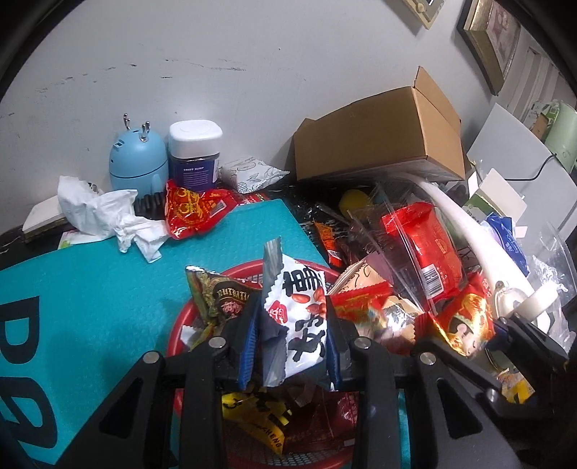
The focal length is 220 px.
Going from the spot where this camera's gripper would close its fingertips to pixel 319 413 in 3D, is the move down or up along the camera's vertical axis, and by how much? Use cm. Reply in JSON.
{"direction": "down", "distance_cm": 7.6}

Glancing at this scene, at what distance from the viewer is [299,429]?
11.1cm

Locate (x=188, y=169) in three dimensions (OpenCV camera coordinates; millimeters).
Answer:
(-124, -94, 250)

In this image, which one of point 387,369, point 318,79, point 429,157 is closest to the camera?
point 387,369

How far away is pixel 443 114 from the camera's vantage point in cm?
22.6

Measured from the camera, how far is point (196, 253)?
23.6cm

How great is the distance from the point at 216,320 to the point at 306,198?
0.937 feet

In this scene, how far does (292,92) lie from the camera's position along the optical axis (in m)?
0.289

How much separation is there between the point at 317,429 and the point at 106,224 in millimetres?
283

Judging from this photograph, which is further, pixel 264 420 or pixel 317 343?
pixel 264 420

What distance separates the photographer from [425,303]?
22.6cm

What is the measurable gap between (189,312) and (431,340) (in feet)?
0.488

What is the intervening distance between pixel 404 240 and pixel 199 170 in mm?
276

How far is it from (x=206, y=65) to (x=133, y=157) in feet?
0.488

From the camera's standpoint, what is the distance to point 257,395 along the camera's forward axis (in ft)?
0.370

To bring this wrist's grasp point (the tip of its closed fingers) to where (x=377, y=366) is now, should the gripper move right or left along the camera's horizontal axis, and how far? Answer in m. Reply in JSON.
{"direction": "right", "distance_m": 0.031}

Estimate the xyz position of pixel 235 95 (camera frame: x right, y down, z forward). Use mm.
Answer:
(-73, -209, 256)

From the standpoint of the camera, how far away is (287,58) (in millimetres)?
237

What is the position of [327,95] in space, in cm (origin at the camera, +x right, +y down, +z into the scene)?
(7.0, -25.5, 31.6)

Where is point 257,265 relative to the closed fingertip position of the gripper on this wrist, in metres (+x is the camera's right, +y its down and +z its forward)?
(-0.024, -0.017, 0.050)

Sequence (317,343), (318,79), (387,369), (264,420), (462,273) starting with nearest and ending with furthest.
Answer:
(387,369)
(317,343)
(264,420)
(462,273)
(318,79)

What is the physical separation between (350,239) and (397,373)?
25.6 centimetres

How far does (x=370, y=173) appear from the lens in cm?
29.1

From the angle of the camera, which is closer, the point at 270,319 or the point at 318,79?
the point at 270,319

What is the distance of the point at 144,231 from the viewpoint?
19.9 centimetres

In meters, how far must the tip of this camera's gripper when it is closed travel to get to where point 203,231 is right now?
0.148

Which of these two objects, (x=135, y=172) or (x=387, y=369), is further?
(x=135, y=172)
